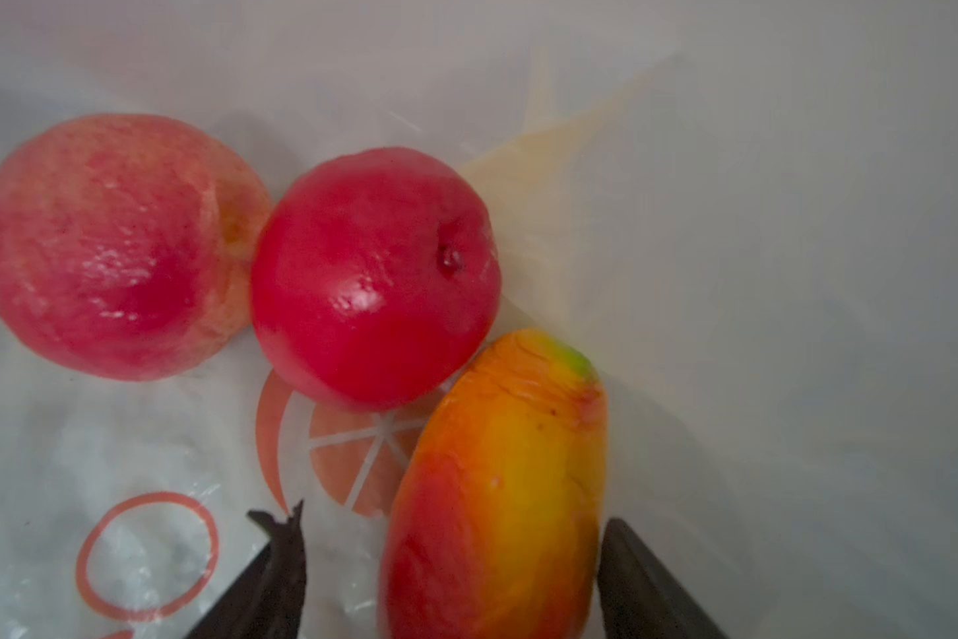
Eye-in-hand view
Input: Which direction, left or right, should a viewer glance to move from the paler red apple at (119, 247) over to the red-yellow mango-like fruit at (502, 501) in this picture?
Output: Right.
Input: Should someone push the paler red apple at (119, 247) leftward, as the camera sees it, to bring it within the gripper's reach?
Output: No.
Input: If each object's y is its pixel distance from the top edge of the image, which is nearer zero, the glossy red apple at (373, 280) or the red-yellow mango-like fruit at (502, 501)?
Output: The glossy red apple.
